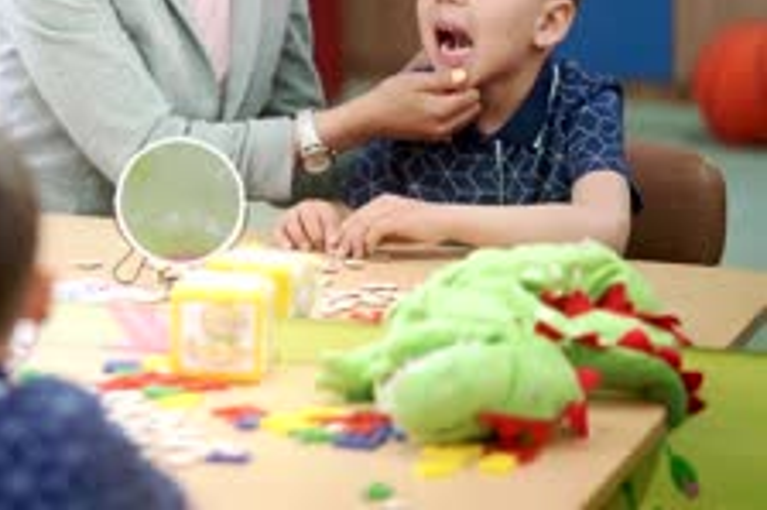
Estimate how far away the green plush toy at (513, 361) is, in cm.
362.2
